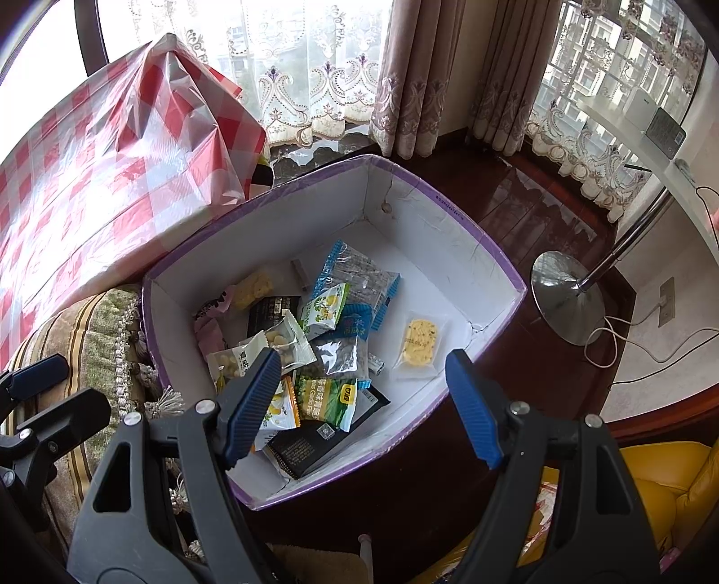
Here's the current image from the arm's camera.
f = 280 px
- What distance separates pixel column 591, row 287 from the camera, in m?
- Approx. 0.892 m.
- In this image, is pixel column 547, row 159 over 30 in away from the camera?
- Yes.
